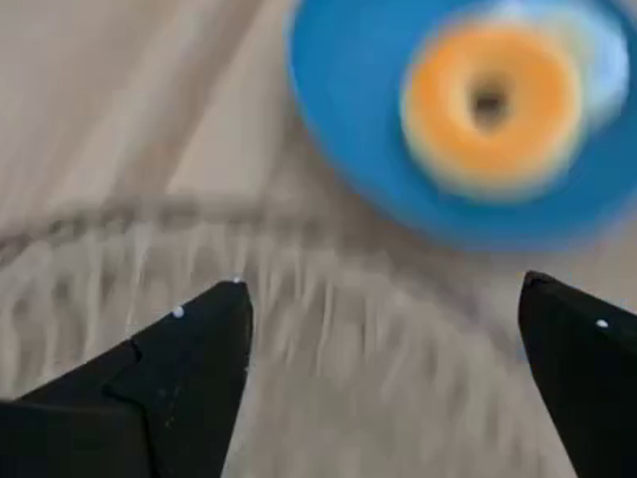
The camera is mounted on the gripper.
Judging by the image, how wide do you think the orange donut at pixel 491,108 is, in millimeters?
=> 76
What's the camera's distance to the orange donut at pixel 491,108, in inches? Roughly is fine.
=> 9
